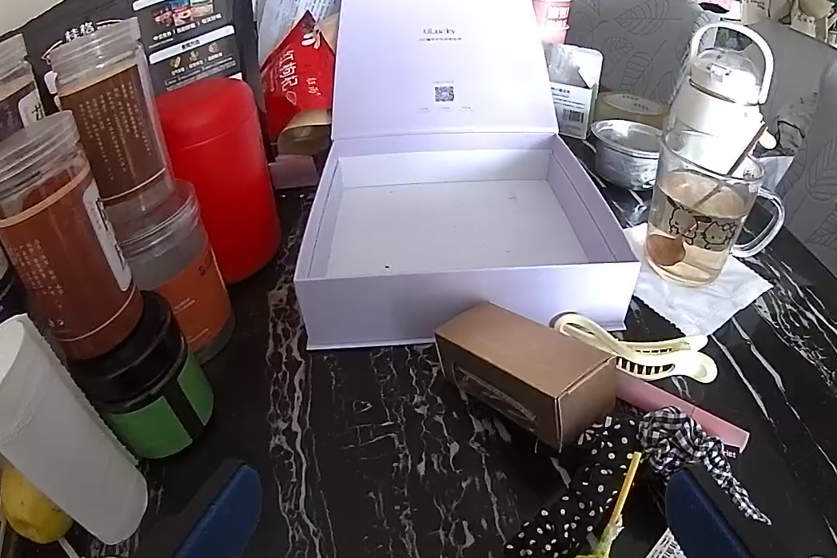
> how wide the brown carton seen at (x=551, y=384) is? A rough figure will do.
~0.05 meters
> Okay, the brown carton seen at (x=551, y=384) versus the lilac box seen at (x=453, y=200): which one's closer to the camera?
The brown carton
> Tell me the distance between the brown carton seen at (x=551, y=384) and the lilac box seen at (x=453, y=200). A rough figure will do.
~0.28 meters
